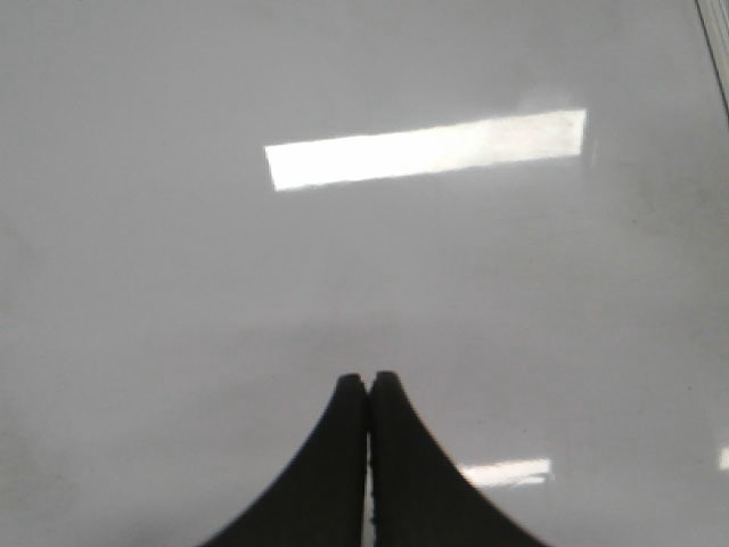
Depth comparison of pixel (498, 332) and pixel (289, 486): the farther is pixel (498, 332).
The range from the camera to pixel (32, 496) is 18.4 centimetres.
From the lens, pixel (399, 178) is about 20.5 centimetres away.
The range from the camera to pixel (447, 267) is 19.5 centimetres.
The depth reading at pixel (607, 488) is 17.3 centimetres.
